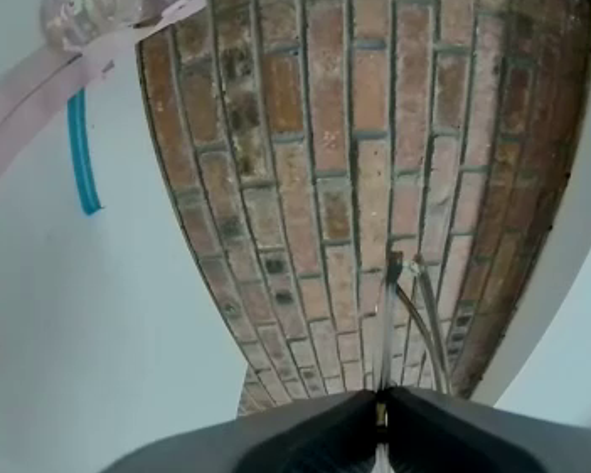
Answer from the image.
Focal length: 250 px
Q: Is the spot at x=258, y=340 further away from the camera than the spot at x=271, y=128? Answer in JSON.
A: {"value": true}
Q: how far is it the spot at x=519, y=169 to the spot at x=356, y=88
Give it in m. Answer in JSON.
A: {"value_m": 0.308}
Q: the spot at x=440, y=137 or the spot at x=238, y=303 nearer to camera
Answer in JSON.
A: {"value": "spot at x=440, y=137"}
